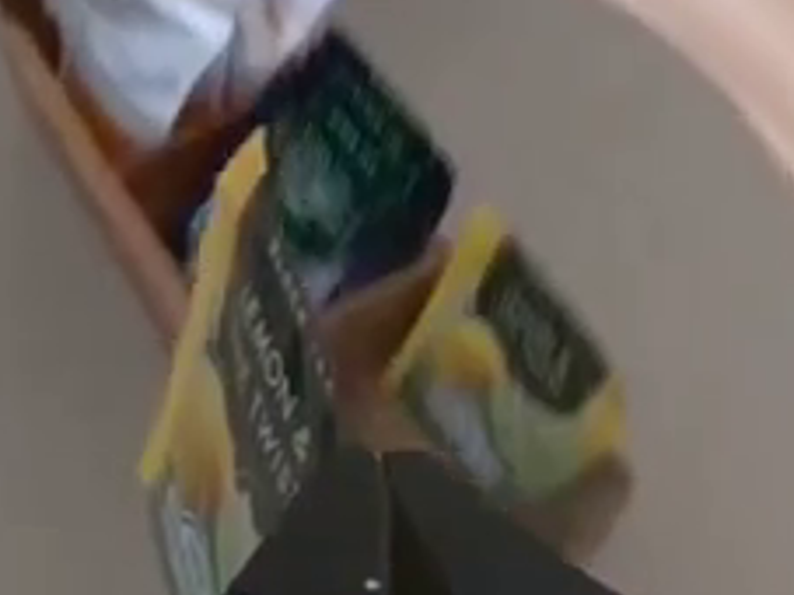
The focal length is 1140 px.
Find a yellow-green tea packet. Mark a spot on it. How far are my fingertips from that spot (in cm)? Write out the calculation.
Where the fingertips would meet: pixel (383, 501), depth ≈ 10.9 cm
Yellow-green tea packet: pixel (498, 372), depth ≈ 27.7 cm
Ahead = object depth - fingertip depth = 27.7 - 10.9 = 16.8 cm
Right of the fingertips ≈ 4.4 cm
Down from the fingertips ≈ -0.3 cm
Straight-line distance = √(ahead² + right² + down²) = √(16.8² + 4.4² + (-0.3)²) = 17.4 cm
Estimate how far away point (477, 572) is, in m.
0.078
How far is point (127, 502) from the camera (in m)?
0.345
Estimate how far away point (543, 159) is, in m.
0.397
